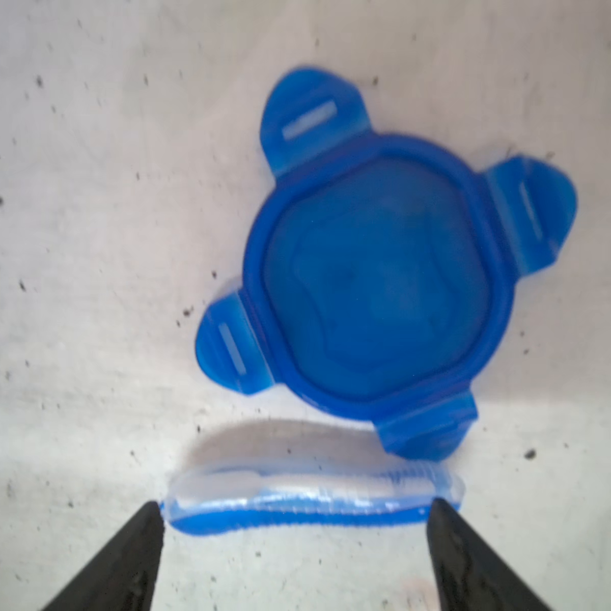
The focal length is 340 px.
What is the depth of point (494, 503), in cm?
13.4
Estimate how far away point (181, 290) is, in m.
0.13
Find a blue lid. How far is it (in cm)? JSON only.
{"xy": [395, 243], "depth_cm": 11.5}
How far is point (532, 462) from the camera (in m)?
0.13
